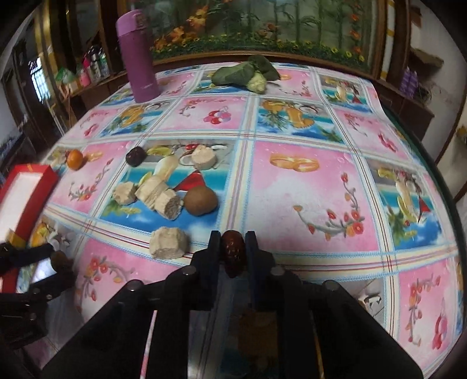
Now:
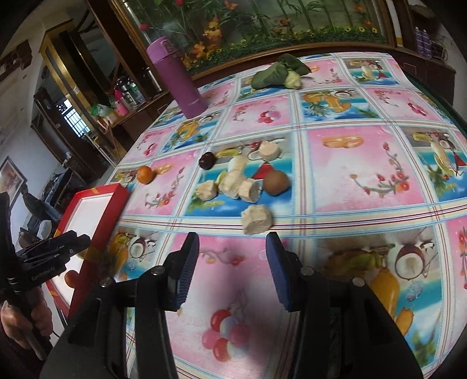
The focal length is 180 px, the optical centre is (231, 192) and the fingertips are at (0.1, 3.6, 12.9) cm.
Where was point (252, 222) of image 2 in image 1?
[159, 250]
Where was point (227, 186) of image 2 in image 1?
[143, 194]
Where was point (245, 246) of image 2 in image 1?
[153, 271]
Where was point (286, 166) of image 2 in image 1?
[219, 180]
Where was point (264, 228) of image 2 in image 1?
[175, 255]
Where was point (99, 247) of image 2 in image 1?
[23, 235]
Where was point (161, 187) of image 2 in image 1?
[87, 177]
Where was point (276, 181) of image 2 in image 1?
[199, 199]
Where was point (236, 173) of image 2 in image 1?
[157, 180]
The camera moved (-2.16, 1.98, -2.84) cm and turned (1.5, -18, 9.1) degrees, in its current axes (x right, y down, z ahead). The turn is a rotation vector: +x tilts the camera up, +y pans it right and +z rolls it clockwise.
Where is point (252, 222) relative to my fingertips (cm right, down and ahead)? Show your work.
Match in image 1: (159, 250)
Lens distortion: too large to triangulate
Estimated depth ≈ 14.2 cm
Right of the camera = (x − centre x) × depth / focal length = (252 − 231) × 14.2 / 180 = 1.7 cm
Down from the camera = (y − centre y) × depth / focal length = (222 − 192) × 14.2 / 180 = 2.4 cm
Offset = (right, down, depth) − fingertips = (1.7, 2.4, 14.2) − (0.1, 3.6, 12.9) = (1.6, -1.2, 1.3) cm
Between the fingers? no
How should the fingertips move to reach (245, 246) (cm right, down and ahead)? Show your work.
Match in image 1: (153, 271)
Lens distortion: too large to triangulate
Estimated depth ≈ 15.2 cm
Right of the camera = (x − centre x) × depth / focal length = (245 − 231) × 15.2 / 180 = 1.2 cm
Down from the camera = (y − centre y) × depth / focal length = (246 − 192) × 15.2 / 180 = 4.6 cm
Offset = (right, down, depth) − fingertips = (1.2, 4.6, 15.2) − (0.1, 3.6, 12.9) = (1.1, 1.0, 2.3) cm
Between the fingers? no
